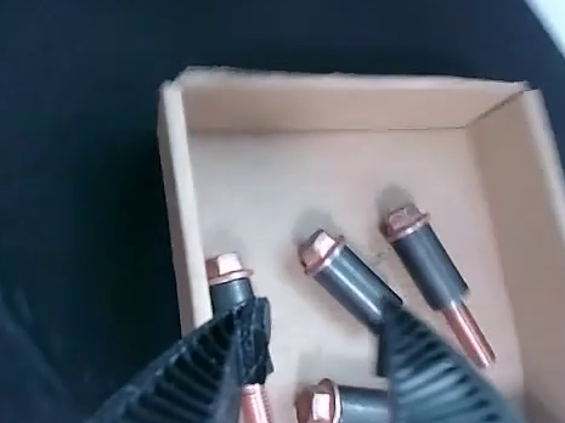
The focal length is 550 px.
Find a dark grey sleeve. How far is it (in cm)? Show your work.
Location: (430, 260)
Opposite edges: (410, 233), (452, 303)
Apparent size = sqrt((452 - 410)**2 + (303 - 233)**2) = 82 px
True size ~ 3.6 cm
Depth = focal length * true size / apparent size = 550 * 3.6 / 82 = 24.1 cm
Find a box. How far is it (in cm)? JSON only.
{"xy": [555, 283], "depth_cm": 24.0}
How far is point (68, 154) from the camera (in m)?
0.22
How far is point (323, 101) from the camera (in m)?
0.22
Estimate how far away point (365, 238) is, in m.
0.24
